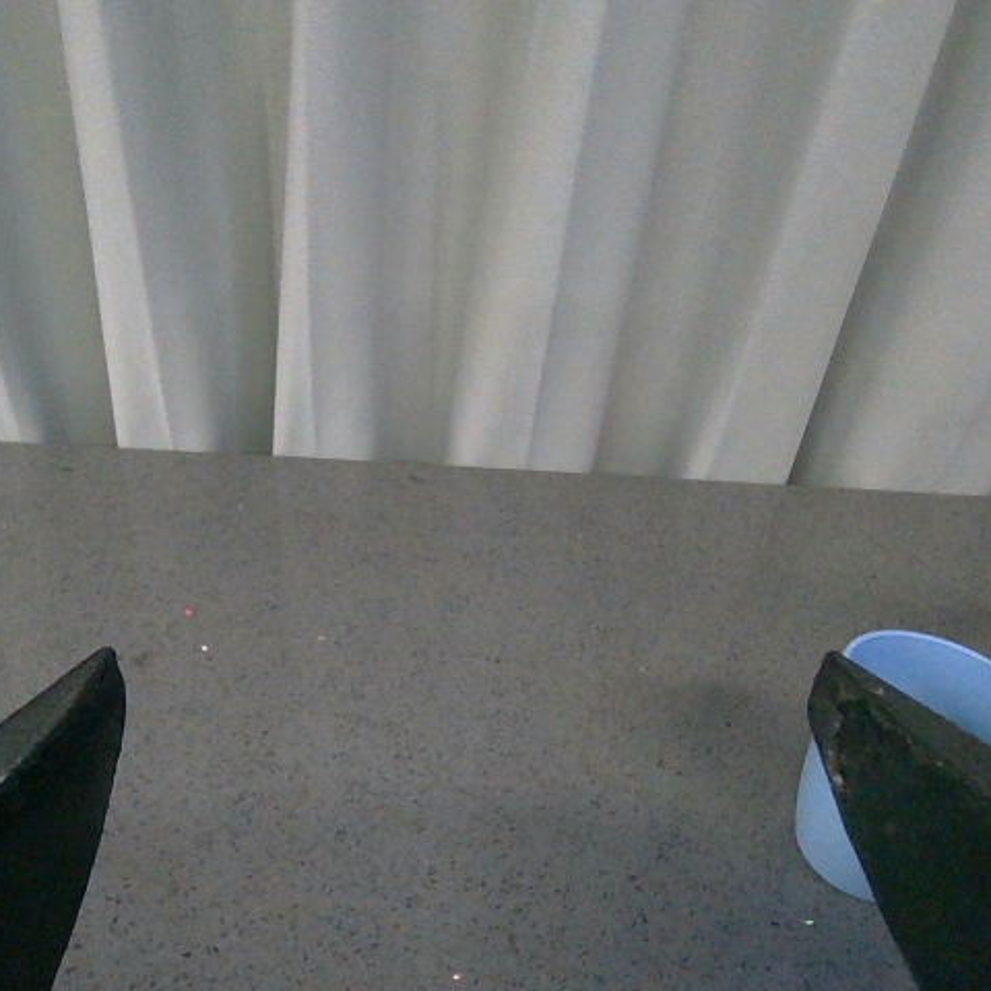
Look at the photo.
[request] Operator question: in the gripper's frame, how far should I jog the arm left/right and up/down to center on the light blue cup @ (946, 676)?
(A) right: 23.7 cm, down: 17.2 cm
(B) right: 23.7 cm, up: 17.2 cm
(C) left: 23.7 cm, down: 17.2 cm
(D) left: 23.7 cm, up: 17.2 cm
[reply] A
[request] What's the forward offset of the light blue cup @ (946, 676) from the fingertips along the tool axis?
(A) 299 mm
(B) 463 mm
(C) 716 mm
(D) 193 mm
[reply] D
